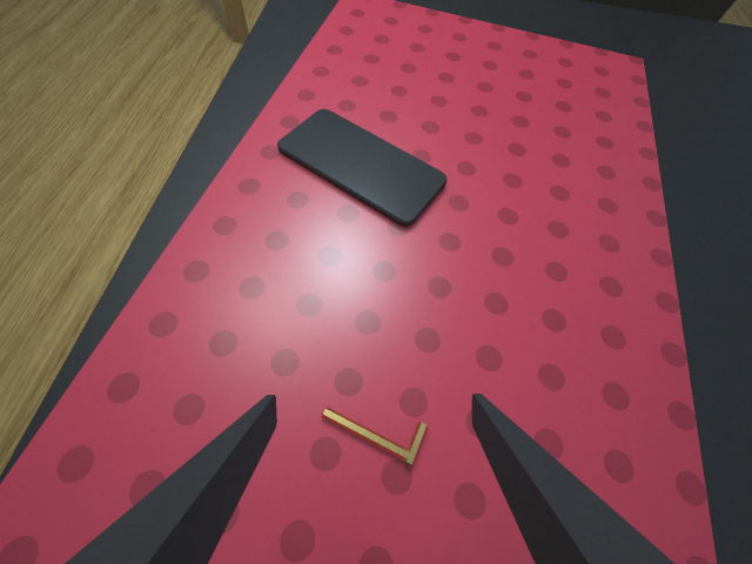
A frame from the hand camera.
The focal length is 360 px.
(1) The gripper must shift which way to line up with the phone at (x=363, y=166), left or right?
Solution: Left, no doubt.
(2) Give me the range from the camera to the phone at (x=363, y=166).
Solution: It's 31.9 cm away.
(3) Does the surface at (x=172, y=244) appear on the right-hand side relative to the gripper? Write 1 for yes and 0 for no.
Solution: 0
